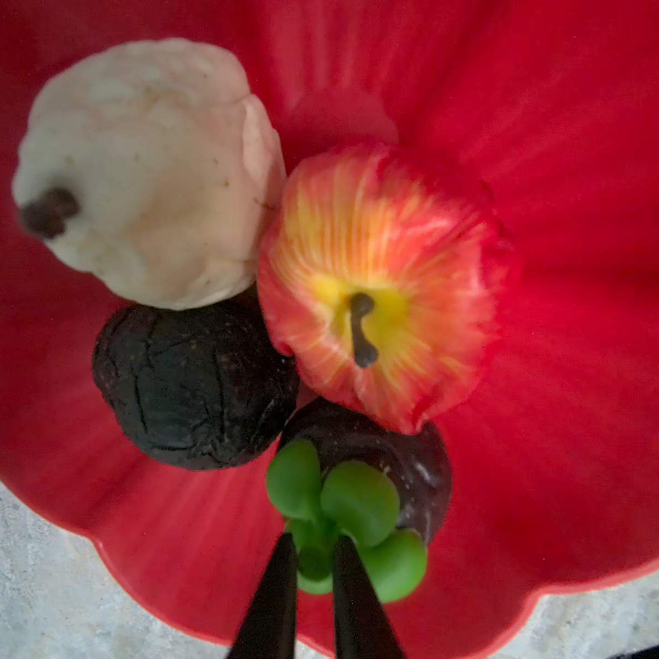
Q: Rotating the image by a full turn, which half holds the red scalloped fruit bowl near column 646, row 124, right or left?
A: right
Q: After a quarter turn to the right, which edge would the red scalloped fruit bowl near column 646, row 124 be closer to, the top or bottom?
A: bottom
